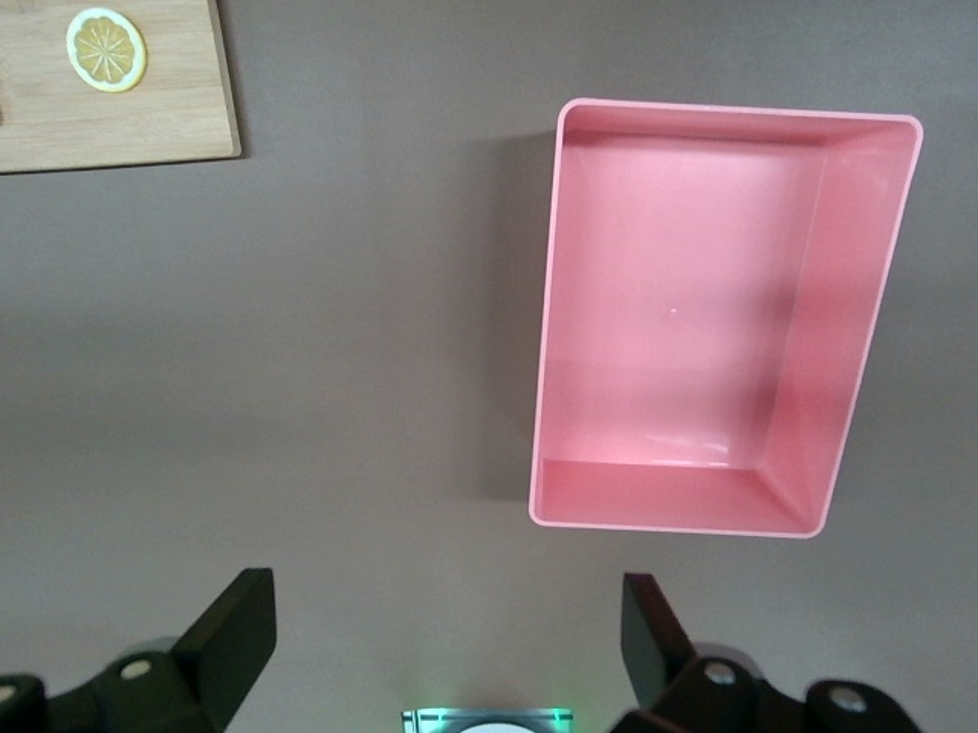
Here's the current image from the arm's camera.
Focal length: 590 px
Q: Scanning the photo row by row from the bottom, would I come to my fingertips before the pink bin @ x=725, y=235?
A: yes
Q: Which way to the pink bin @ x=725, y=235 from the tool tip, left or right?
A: right
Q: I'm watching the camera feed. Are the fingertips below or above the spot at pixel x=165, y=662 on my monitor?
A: above
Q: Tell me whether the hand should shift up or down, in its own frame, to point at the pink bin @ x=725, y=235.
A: up
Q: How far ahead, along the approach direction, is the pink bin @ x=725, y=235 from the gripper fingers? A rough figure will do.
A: roughly 35 cm
